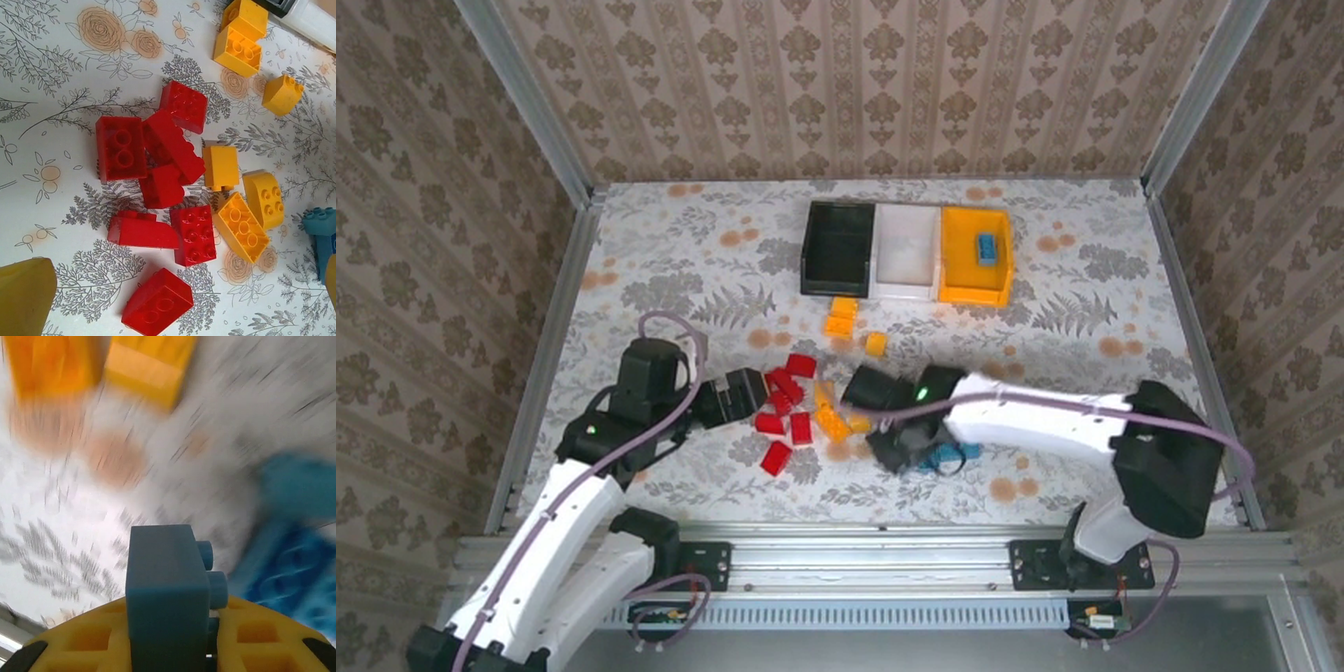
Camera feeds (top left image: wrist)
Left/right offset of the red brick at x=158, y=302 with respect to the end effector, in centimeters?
left: 2.2 centimeters
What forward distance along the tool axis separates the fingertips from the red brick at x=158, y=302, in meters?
0.069 meters
